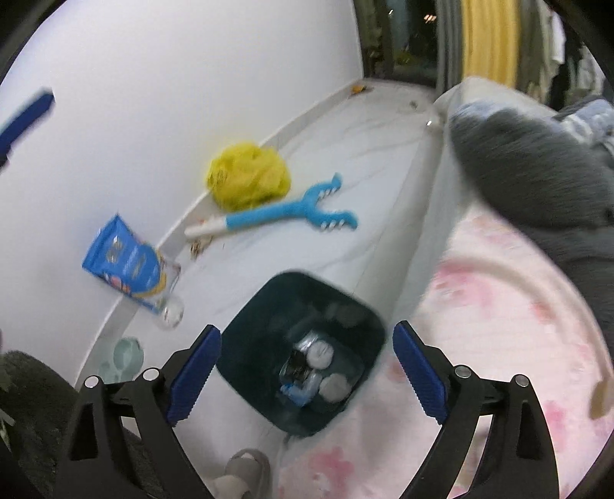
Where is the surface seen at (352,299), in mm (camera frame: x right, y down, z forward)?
(69, 60, 350)

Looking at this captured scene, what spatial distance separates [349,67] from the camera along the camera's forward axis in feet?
4.757

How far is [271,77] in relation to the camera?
927 millimetres

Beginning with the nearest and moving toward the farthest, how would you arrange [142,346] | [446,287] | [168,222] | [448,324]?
[448,324] < [446,287] < [142,346] < [168,222]

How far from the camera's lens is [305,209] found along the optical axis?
2.714ft

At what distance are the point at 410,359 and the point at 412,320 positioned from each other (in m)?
0.117

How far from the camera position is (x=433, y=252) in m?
0.254

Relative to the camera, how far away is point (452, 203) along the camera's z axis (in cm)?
25.7

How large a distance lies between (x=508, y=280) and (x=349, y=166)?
3.141ft

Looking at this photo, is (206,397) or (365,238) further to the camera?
(365,238)

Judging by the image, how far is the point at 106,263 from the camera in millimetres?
555

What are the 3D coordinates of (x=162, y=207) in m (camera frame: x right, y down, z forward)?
(-0.552, -0.198, 0.769)

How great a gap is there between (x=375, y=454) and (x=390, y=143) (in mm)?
1257

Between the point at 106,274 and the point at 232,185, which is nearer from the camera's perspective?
the point at 106,274

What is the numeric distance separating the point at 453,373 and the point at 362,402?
15.0cm

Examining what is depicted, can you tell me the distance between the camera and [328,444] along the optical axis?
0.167 m

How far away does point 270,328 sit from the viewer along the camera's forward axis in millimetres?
466
